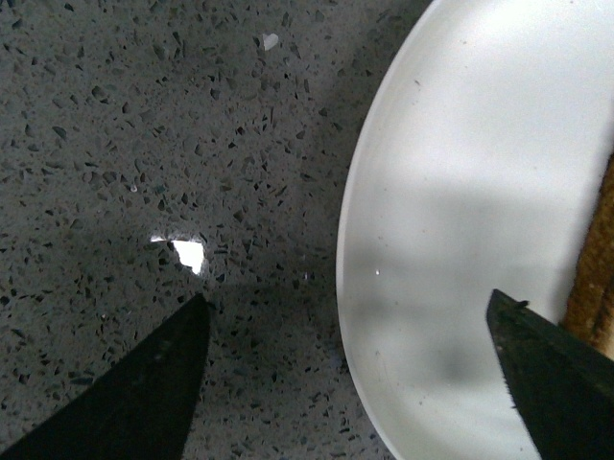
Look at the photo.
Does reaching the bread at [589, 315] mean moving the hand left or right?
The answer is right.
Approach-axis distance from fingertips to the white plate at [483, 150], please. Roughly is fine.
Approx. 3 centimetres.
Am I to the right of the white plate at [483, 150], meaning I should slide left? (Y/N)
N.
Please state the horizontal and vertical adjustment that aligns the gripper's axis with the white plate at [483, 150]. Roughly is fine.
The gripper should go 4 centimetres right and 3 centimetres up.
